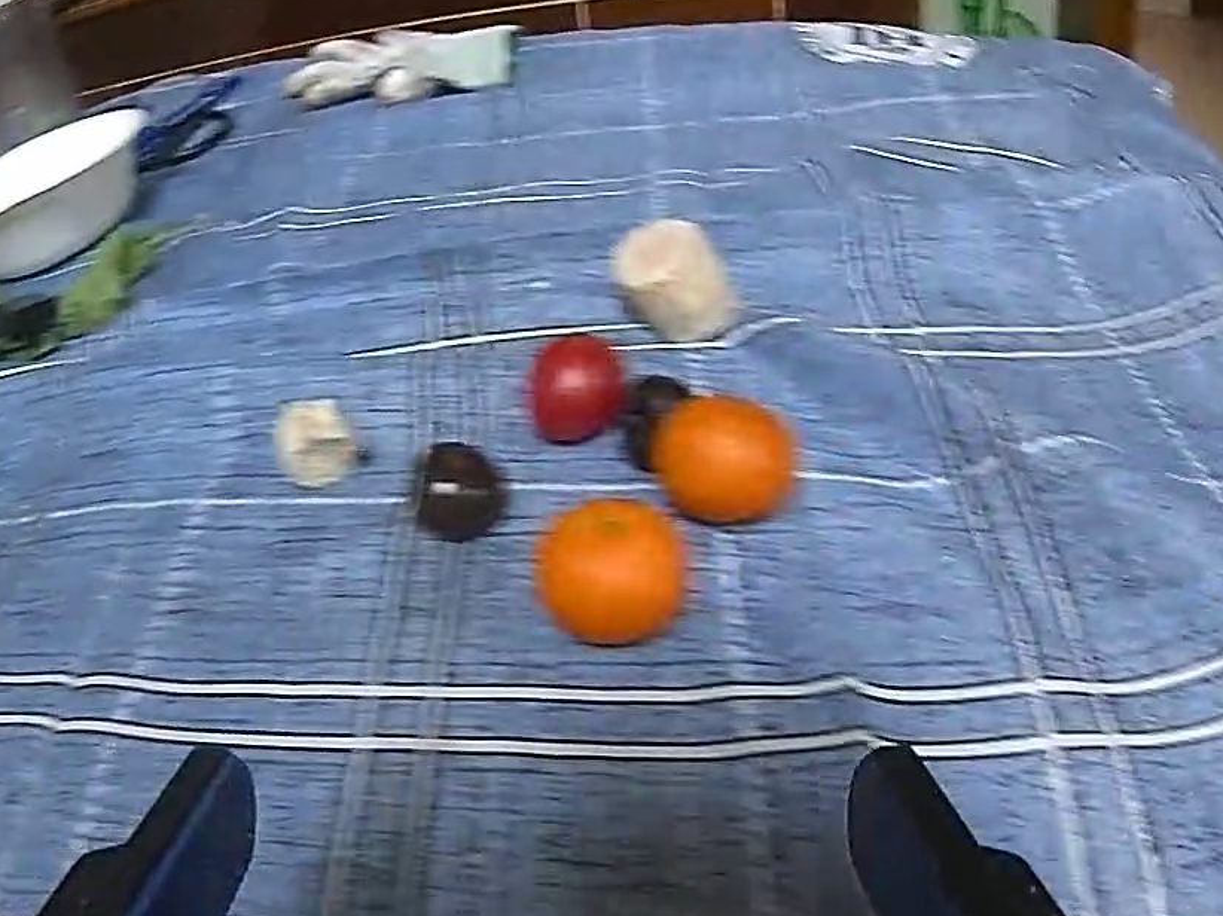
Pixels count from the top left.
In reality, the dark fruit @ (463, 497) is 1.0 inches wide.
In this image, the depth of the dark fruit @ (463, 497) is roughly 9.3 inches.
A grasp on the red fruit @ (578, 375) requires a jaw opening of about 1.1 inches.
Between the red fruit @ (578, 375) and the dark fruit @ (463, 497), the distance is 2.0 inches.
